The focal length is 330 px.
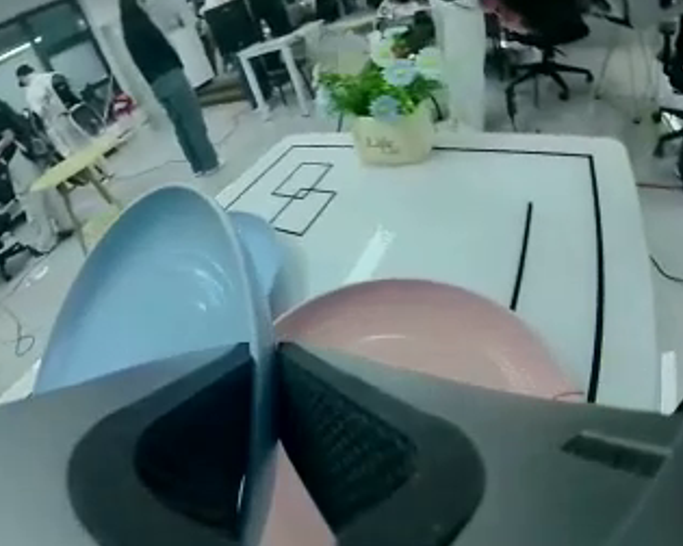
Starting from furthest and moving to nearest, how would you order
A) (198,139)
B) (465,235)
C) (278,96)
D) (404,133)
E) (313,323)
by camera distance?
1. (278,96)
2. (198,139)
3. (404,133)
4. (465,235)
5. (313,323)

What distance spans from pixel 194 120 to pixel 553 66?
2.790 metres

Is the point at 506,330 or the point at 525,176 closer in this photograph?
the point at 506,330

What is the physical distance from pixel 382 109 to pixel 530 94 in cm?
247.6

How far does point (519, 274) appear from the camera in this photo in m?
0.318

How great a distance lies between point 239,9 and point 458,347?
324.1 cm

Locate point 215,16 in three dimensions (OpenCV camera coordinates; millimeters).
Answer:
(-1078, -2323, 2226)

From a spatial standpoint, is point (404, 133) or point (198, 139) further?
point (198, 139)

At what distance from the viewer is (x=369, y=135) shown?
465mm

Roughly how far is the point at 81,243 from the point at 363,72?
7.332 ft

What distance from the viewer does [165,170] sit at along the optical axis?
2866 millimetres

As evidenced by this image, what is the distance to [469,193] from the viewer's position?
0.409 metres

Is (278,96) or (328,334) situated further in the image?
(278,96)

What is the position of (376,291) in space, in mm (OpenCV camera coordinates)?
(31, 17, 306)

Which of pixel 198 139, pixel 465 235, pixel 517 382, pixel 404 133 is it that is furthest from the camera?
pixel 198 139

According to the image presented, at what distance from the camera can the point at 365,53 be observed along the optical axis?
391 mm

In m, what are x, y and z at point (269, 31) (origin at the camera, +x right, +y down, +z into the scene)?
(-0.580, -2.198, 2.414)

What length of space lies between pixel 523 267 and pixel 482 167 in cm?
17.7

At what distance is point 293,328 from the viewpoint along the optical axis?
11.98 inches

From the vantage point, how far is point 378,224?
416 mm

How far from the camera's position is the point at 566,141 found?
0.415 meters

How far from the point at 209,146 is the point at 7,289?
2.255 m

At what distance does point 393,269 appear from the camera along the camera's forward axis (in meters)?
0.365
